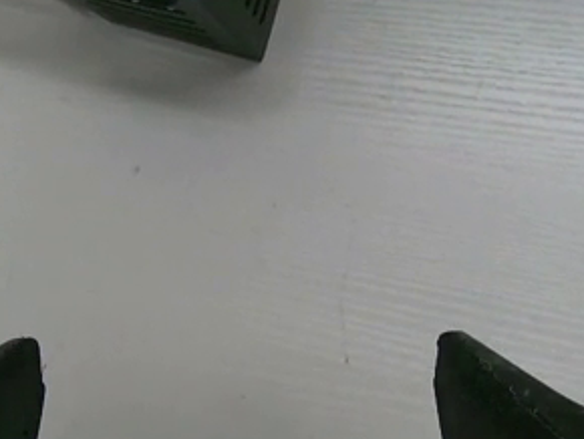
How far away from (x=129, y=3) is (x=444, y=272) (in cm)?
16.4

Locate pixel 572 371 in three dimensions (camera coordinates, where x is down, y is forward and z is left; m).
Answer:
(0.062, 0.324, -0.114)

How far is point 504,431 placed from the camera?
0.106 meters

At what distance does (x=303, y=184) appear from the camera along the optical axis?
0.342 metres

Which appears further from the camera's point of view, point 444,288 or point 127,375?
point 127,375

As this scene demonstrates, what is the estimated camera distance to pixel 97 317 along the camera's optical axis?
35.7 centimetres

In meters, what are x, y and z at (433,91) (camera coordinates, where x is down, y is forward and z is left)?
(-0.053, 0.334, -0.058)

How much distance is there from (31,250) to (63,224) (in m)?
0.020

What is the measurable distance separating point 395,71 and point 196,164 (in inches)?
3.70

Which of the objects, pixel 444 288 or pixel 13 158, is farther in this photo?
pixel 13 158

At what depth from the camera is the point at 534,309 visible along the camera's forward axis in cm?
32.6

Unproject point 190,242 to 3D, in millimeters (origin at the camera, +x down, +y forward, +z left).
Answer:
(10, 350, 45)

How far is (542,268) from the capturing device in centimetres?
32.6

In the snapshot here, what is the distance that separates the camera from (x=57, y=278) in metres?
0.360

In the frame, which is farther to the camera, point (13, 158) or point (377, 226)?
point (13, 158)

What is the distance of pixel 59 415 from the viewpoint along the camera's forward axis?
14.17 inches

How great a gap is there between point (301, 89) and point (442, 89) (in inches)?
2.32

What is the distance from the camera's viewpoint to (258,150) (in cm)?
34.5

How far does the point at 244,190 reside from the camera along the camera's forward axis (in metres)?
0.346

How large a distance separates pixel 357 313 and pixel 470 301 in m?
0.047

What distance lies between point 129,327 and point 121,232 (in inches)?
1.68
